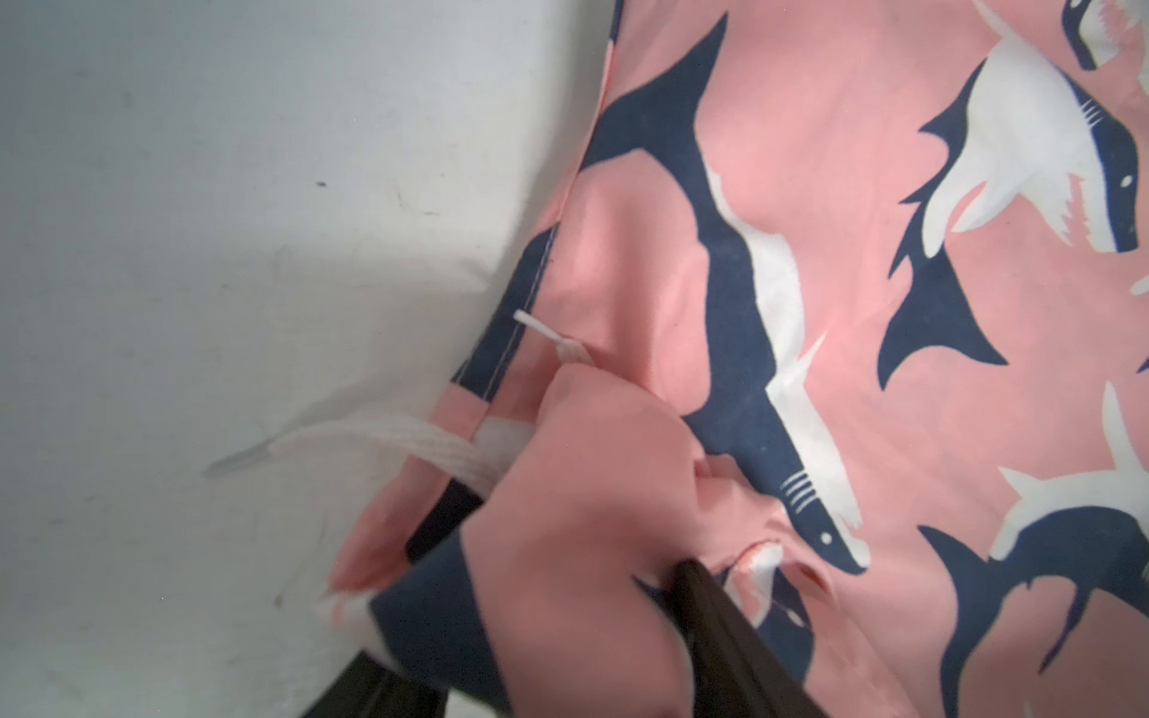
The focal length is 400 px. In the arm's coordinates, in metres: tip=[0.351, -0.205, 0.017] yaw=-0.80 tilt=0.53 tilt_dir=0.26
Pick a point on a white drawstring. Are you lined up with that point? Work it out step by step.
White drawstring: pixel (386, 434)
Where the gripper would land: (565, 571)
Offset right in the image ≈ -0.041 m
Offset up in the image ≈ 0.034 m
Image right, in the arm's axes = (cos(yaw), sin(yaw)) = (cos(-0.80), sin(-0.80)) = (0.697, -0.717)
Image up, in the arm's axes = (-sin(yaw), cos(yaw)) = (0.717, 0.697)
Move = offset right × image right + offset up × image up = -0.041 × (0.697, -0.717) + 0.034 × (0.717, 0.697) = (-0.004, 0.053) m
Target = tip + move = (0.351, -0.205) + (-0.004, 0.053) = (0.347, -0.152) m
Distance to move = √((-0.004)² + 0.053²) = 0.053 m
Lined up (within 0.02 m)? 0.053 ≥ 0.02, so no
